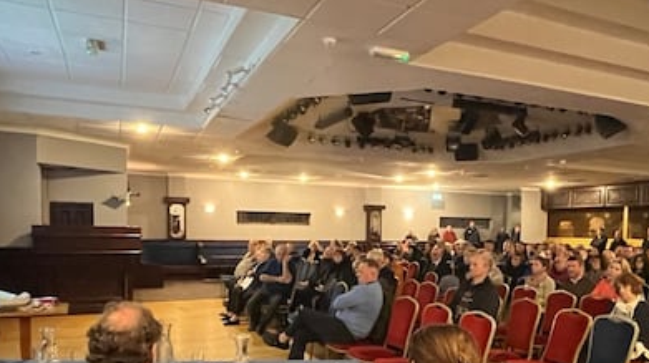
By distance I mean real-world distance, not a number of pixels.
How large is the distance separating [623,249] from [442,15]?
688cm

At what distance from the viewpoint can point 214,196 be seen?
19067 mm

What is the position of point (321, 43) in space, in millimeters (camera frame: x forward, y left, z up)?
(4910, -2, 1145)

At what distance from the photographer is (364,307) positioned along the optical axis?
5088 millimetres

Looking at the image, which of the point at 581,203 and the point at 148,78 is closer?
the point at 148,78

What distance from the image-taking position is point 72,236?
9366mm

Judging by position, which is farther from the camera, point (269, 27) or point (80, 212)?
point (80, 212)

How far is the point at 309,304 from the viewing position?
289 inches

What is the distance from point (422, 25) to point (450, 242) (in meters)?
8.43

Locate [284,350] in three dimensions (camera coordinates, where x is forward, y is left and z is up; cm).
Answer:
(674, 48, -213)

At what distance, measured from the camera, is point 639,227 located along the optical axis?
15.1 m

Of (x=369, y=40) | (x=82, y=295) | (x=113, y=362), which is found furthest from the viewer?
(x=82, y=295)

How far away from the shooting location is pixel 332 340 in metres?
5.08

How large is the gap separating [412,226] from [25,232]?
15.0 m

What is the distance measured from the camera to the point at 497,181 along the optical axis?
17366 mm

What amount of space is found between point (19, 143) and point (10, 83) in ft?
8.23

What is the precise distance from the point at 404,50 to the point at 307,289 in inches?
151

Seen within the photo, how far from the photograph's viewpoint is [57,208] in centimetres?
1152

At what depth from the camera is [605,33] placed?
216 inches

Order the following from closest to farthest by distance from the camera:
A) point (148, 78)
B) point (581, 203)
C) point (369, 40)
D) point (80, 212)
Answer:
point (369, 40) → point (148, 78) → point (80, 212) → point (581, 203)

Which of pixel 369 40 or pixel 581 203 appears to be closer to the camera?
pixel 369 40

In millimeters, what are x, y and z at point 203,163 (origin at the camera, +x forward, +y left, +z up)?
(14796, 3044, 388)

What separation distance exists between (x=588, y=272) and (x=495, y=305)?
2505 mm
